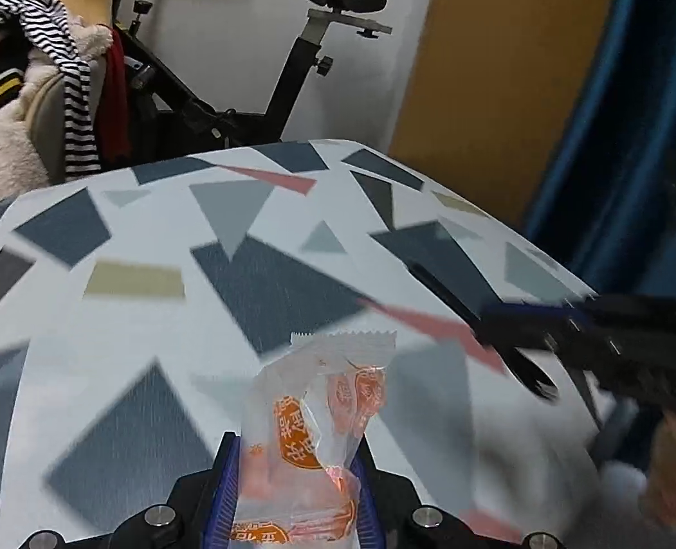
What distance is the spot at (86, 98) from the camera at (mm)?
Its depth is about 551 mm.

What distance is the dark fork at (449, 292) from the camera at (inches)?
About 8.4 in from the camera.

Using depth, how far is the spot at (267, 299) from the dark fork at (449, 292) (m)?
The distance is about 0.150 m.

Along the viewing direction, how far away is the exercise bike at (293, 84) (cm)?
About 91.3 cm.

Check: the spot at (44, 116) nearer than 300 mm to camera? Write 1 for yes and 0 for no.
0

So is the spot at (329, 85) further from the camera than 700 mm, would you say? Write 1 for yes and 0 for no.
1

